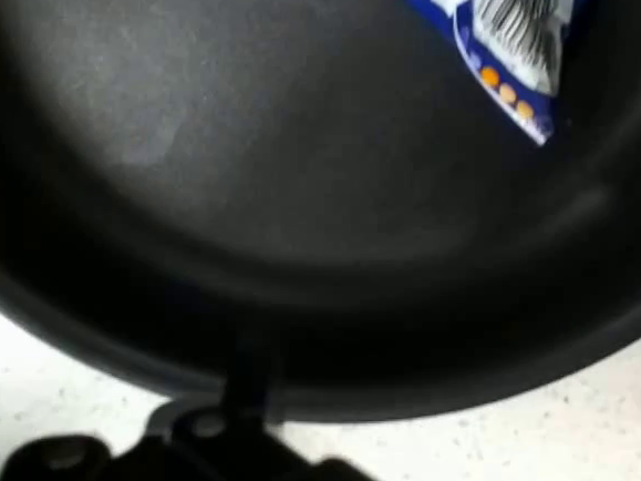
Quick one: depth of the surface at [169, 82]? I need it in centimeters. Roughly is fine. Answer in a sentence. The picture puts the surface at [169, 82] at a depth of 26 cm.
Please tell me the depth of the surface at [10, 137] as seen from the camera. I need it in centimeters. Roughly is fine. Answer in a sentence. Looking through the camera, the surface at [10, 137] is about 26 cm away.
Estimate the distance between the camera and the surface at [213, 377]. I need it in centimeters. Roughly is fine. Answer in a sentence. Along the camera's viewing axis, the surface at [213, 377] is 23 cm out.
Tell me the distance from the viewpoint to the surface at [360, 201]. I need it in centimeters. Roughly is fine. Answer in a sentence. From where the picture was taken, the surface at [360, 201] is about 26 cm away.
